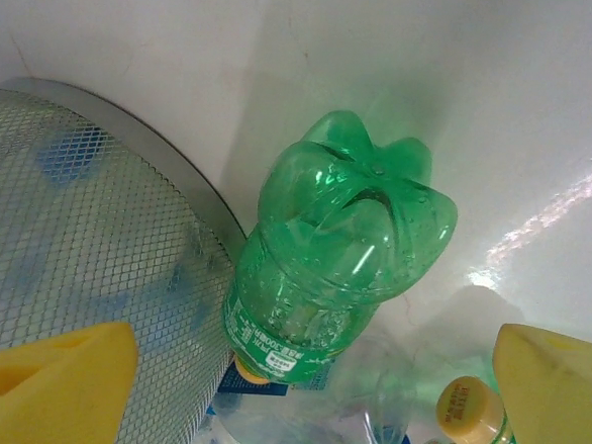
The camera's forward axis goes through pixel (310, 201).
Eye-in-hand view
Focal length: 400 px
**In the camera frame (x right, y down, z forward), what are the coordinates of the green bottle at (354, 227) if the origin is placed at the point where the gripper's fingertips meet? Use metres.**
(0.011, -0.026, 0.022)

